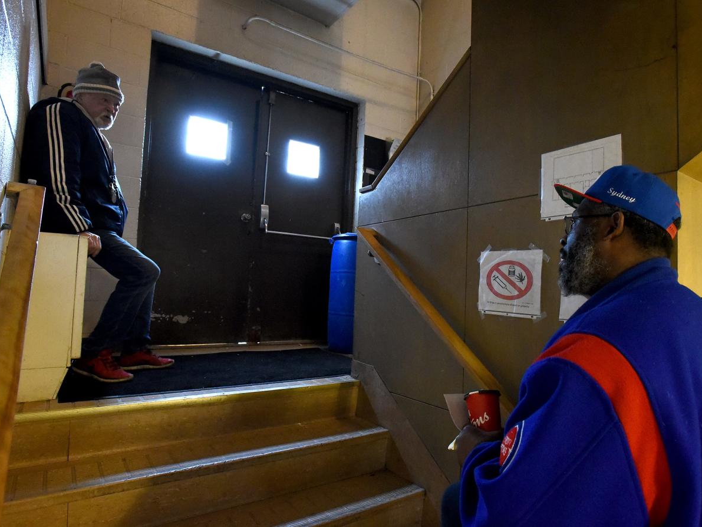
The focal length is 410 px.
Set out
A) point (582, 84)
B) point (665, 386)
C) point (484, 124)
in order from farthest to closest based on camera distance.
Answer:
1. point (484, 124)
2. point (582, 84)
3. point (665, 386)

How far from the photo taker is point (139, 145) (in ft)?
9.05

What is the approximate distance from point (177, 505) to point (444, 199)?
1.71 metres

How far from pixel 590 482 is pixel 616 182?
0.65 m

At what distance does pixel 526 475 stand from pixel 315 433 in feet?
5.16

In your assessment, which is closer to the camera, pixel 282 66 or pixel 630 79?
pixel 630 79

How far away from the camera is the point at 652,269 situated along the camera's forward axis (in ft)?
2.73

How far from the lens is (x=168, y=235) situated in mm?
3071

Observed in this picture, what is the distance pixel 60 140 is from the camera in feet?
5.94

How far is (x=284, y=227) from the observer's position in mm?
3572

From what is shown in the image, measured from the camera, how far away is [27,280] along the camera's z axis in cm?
98

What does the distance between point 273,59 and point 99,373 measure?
2.60 meters

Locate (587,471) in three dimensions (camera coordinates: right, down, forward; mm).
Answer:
(358, 314, 629)

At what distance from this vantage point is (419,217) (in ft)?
7.01

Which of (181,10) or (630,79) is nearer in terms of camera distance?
(630,79)

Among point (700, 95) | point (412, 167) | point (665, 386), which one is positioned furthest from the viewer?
point (412, 167)

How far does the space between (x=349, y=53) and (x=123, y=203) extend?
2474 millimetres

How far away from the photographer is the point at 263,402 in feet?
6.84

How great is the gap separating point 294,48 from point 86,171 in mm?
2106

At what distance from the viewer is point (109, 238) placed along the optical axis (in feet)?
6.63

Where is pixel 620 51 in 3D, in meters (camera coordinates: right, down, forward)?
(0.88, -0.69, 1.36)

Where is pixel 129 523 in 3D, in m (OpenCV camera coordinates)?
(-0.79, 0.93, 1.48)

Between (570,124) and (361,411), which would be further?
(361,411)
